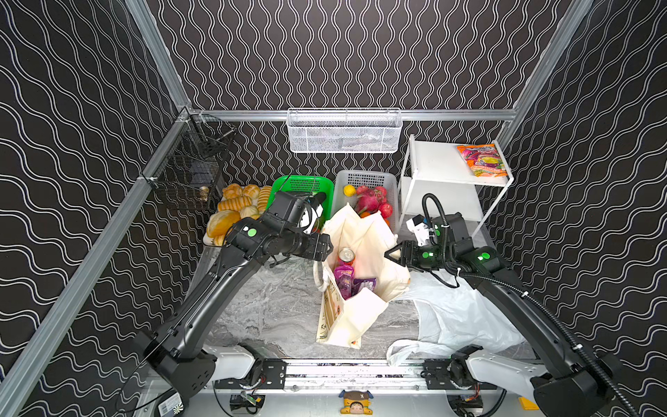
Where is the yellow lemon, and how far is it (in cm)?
(349, 190), 117.6 cm
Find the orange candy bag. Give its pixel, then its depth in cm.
(483, 160), 81.1 cm
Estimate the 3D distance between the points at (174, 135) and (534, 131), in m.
1.20
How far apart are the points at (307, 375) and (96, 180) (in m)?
0.74
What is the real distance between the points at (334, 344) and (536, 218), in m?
0.78
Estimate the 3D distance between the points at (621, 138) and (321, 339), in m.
0.93
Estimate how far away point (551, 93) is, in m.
0.81
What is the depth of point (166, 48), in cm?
79.5
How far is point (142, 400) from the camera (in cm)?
72.8
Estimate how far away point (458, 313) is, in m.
0.88
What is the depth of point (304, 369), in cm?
77.7
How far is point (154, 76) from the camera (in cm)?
80.1
